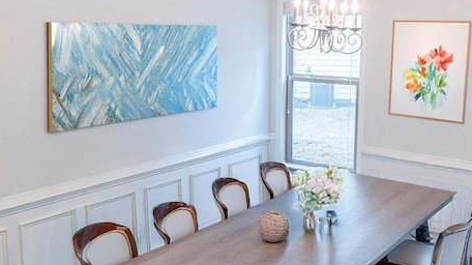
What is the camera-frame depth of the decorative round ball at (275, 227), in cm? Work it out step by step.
Edge pixels: (273, 211), (273, 243)
Physical span parallel to the image plane ≈ 18.0 cm
Apparent span = 243 - 211 = 32 px
Focal length ≈ 540 px
Depth = focal length × physical span / apparent span = 540 × 18.0 / 32 = 303.8 cm
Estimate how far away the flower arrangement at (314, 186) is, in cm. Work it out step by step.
Edge pixels: (292, 182), (343, 182)
Physical span parallel to the image plane ≈ 30.2 cm
Apparent span = 343 - 292 = 51 px
Depth = focal length × physical span / apparent span = 540 × 30.2 / 51 = 319.8 cm
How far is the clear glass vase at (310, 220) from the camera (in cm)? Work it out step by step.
Edge pixels: (309, 209), (310, 231)
Physical span parallel to the image plane ≈ 13.0 cm
Apparent span = √((310 - 309)² + (231 - 209)²) = 22 px
Depth = focal length × physical span / apparent span = 540 × 13.0 / 22 = 319.1 cm
